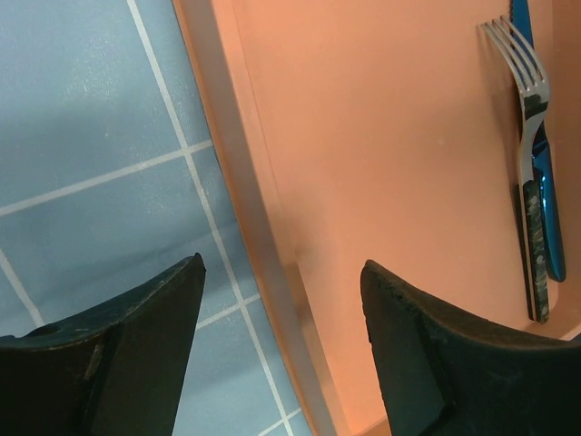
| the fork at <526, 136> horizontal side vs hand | right |
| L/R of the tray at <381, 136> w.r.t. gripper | right |
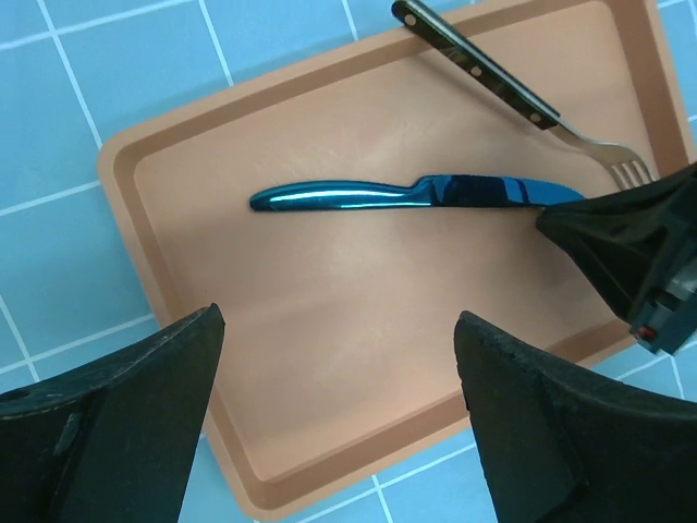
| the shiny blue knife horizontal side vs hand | right |
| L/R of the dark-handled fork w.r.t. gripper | right |
